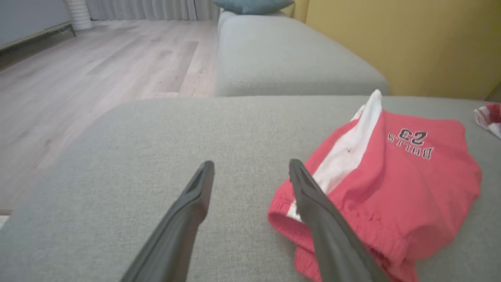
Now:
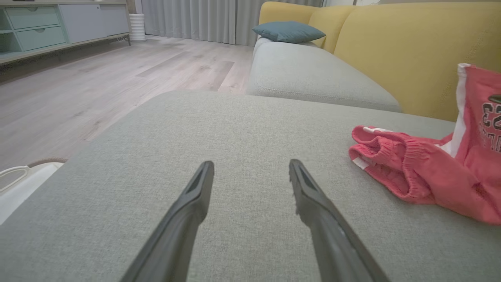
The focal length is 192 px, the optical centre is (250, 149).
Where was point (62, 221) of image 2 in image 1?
out of view
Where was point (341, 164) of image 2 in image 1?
hidden
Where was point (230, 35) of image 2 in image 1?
[189, 10]
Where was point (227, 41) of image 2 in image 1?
[187, 17]
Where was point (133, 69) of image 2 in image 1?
[82, 66]
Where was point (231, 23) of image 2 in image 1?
out of view
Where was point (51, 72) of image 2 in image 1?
out of view
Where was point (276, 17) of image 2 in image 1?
out of view
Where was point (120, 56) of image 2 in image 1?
[65, 52]
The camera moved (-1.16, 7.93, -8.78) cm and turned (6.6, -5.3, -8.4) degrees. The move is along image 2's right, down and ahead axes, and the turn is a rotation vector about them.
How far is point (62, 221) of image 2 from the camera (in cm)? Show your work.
In image 1: out of view, so can't triangulate
Depth by eye ≈ 18.5 cm
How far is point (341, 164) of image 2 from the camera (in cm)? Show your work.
In image 1: hidden, so can't triangulate
Depth by eye ≈ 26.9 cm
